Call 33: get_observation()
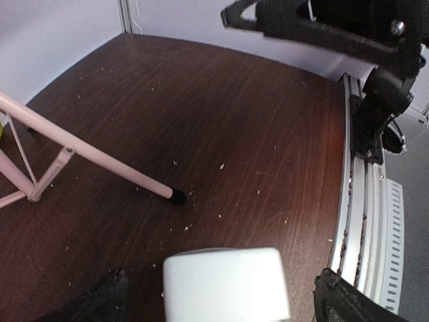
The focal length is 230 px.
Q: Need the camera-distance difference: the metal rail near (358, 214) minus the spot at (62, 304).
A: about 9.1cm
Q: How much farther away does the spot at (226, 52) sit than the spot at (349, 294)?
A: about 46.7cm
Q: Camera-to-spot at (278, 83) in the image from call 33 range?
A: about 46.2cm
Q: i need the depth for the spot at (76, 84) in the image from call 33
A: about 44.4cm
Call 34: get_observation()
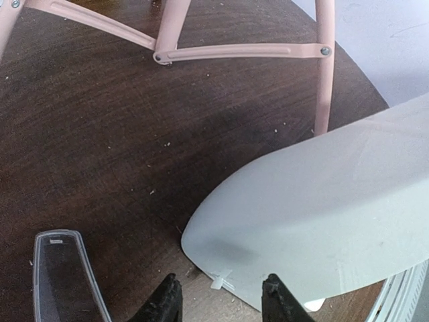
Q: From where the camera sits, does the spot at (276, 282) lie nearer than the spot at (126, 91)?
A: yes
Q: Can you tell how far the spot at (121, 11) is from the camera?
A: about 25.8cm
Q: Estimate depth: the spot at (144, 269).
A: about 15.6cm
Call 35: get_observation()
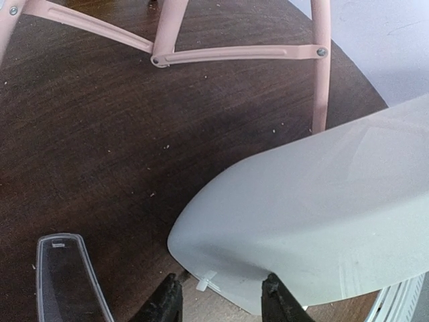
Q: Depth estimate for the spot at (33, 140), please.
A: about 15.9cm
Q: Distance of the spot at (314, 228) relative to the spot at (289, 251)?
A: about 1.7cm
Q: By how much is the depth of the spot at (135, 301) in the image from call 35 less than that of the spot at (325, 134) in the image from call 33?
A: 23.5cm
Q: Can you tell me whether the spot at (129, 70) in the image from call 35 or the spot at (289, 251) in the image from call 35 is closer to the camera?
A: the spot at (289, 251) in the image from call 35
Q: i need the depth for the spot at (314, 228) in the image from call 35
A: about 7.2cm
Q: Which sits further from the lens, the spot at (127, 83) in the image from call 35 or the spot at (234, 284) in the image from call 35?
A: the spot at (127, 83) in the image from call 35
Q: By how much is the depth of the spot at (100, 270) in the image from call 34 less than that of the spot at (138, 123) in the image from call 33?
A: 22.8cm
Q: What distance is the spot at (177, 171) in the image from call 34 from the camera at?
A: about 19.8cm
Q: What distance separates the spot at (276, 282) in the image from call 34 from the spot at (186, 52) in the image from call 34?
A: about 18.0cm
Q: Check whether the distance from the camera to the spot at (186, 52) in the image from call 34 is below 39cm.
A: yes
